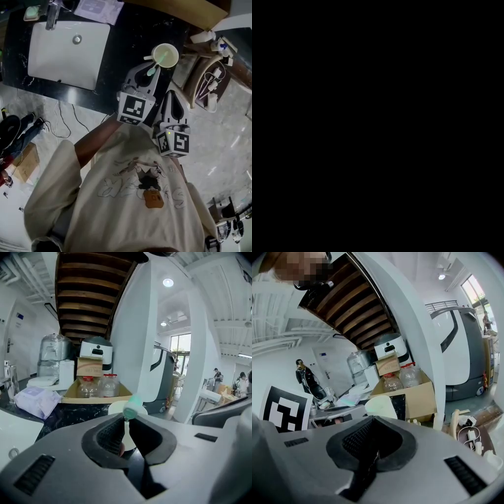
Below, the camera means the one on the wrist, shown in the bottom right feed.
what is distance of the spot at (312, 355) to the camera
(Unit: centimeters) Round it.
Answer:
Maybe 198 centimeters.
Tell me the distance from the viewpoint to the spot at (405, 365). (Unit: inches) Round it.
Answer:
37 inches or so.
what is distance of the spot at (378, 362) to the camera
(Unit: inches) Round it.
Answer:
That's 44 inches.
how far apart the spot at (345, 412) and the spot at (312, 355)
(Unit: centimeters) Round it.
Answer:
Best guess: 300 centimeters.
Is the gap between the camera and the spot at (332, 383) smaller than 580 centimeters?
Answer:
yes
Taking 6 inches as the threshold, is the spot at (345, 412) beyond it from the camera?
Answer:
no
